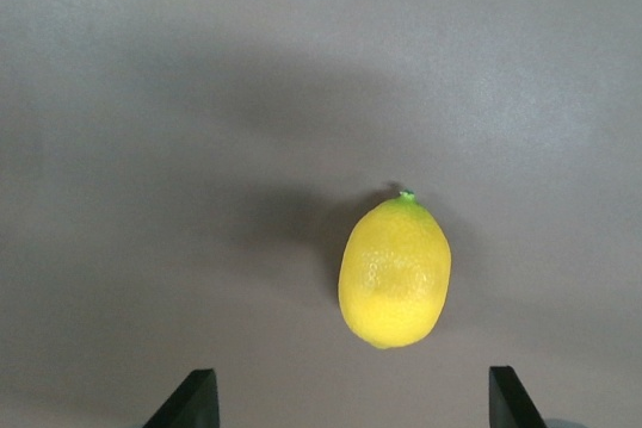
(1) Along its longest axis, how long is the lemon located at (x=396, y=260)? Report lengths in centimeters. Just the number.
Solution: 9.0
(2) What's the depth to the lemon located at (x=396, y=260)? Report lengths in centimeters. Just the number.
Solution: 24.2
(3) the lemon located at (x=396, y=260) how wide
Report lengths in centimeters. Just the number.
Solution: 5.8
